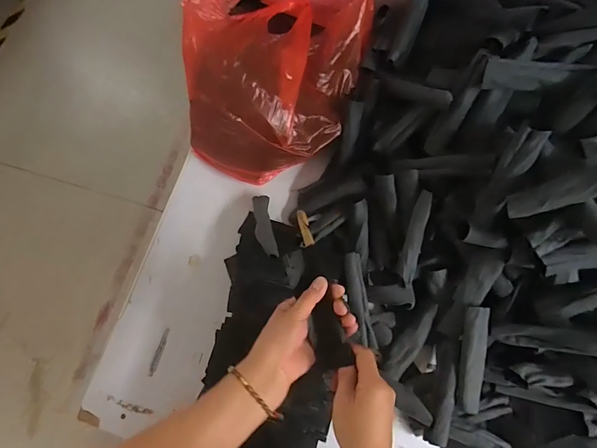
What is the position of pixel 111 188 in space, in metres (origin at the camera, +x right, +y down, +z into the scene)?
(-0.923, -0.175, 1.714)

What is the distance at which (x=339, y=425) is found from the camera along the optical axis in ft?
1.296

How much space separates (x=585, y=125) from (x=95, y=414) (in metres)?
0.815

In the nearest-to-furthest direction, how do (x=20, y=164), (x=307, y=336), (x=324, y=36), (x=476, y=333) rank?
1. (x=307, y=336)
2. (x=476, y=333)
3. (x=324, y=36)
4. (x=20, y=164)

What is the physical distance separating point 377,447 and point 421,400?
0.226m

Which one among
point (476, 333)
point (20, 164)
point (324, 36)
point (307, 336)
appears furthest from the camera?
point (20, 164)

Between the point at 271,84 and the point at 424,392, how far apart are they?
0.533m

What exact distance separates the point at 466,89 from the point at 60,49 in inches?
71.08

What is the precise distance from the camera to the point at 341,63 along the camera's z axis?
0.613 metres

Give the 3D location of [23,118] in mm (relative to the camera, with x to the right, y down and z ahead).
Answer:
(-1267, -486, 1564)

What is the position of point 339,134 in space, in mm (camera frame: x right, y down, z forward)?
(70, -157, 649)

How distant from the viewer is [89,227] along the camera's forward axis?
169.6 centimetres

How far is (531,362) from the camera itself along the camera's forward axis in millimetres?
555

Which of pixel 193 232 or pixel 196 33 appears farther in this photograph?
pixel 193 232

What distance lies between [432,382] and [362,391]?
231mm

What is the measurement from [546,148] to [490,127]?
0.273 ft

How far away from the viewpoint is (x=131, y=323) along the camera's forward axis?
60.5 cm

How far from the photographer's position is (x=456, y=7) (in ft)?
1.990

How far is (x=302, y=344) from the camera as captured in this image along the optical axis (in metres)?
0.437

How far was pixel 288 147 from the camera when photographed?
0.620 meters

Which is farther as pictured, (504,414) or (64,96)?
(64,96)

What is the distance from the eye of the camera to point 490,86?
1.734ft
